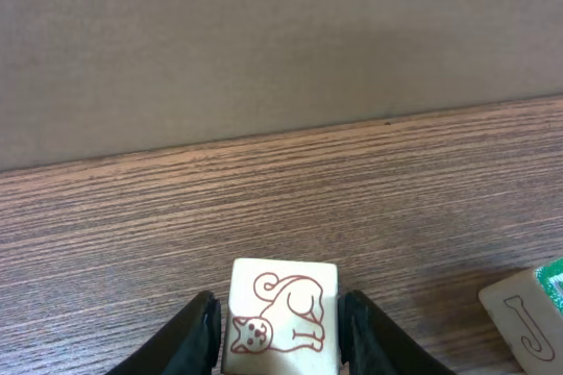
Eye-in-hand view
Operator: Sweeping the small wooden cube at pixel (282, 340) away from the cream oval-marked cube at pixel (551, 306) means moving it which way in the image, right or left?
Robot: left
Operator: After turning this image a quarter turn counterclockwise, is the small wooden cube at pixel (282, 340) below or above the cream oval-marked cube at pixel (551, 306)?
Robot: below
